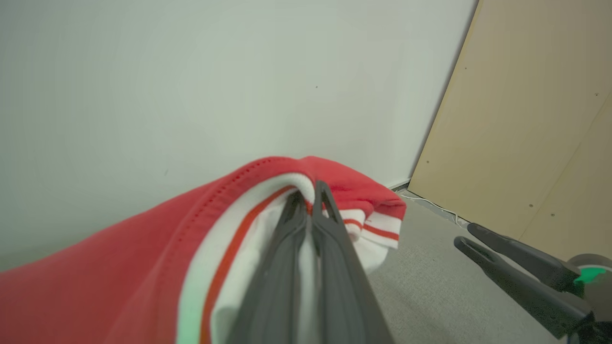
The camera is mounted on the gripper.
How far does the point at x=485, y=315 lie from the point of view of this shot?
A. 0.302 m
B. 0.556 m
A. 0.302 m
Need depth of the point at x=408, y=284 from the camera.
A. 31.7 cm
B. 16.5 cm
A. 31.7 cm
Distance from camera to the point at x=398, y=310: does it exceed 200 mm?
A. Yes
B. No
A. Yes
